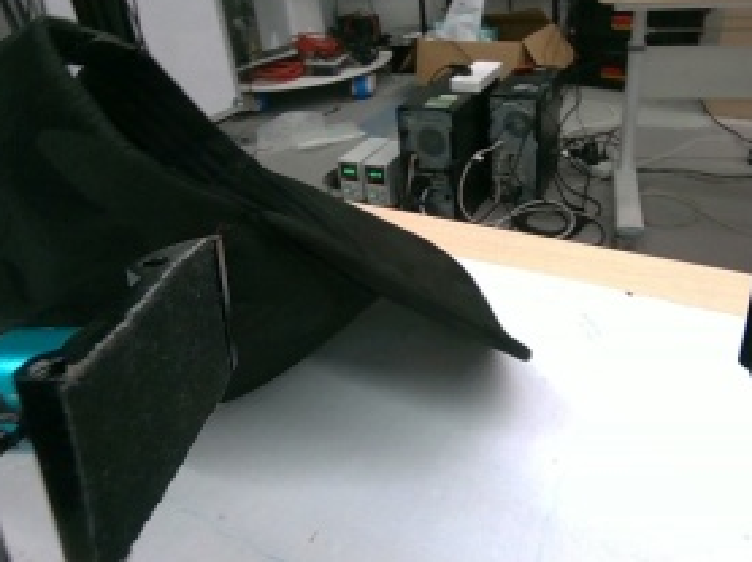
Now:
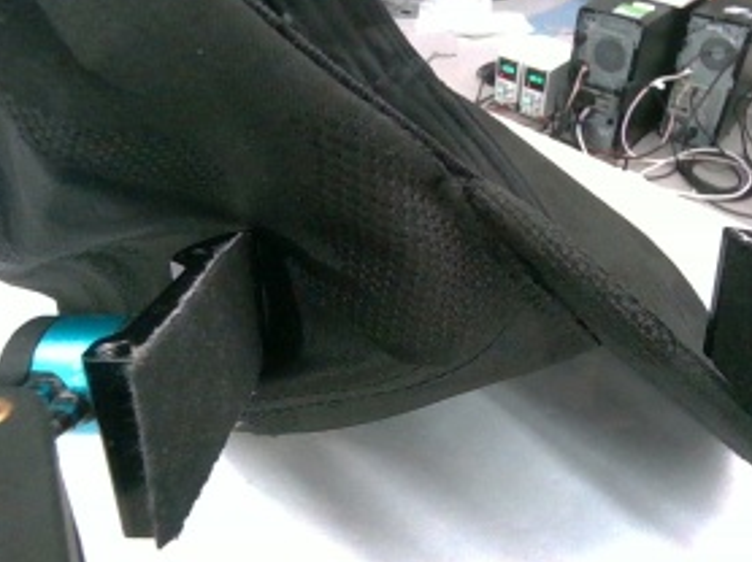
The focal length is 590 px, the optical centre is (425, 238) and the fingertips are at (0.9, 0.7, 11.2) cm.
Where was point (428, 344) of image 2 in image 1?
[263, 290]
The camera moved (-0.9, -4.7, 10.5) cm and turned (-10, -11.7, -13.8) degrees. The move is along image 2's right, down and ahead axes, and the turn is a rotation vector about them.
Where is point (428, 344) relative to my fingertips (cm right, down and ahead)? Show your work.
Match in image 1: (263, 290)
Lens distortion: small
With the camera's turn undone = (263, 290) rotated by (10, 11.7, 13.8) degrees = (391, 163)
Disparity in y = 163 - 344 = -181 px
Pixels from centre = 163 - 238 = -75 px
Depth = (focal length * move down - pixels from centre * move ahead) / disparity = (590 * (-4.7) - (-75) * 10.5) / (-181) = (-2773 - (-787.5)) / (-181) = -1985.5 / (-181) = 11.0 cm
Right of the camera = (x - centre x) * depth / focal length = (428 - 425) * 11.0 / 590 = 0.1 cm
Down from the camera = (y - centre y) * depth / focal length = (344 - 238) * 11.0 / 590 = 2.0 cm
Offset = (right, down, depth) - fingertips = (0.1, 2.0, 11.0) - (0.9, 0.7, 11.2) = (-0.8, 1.3, -0.2) cm
Between the fingers? maybe
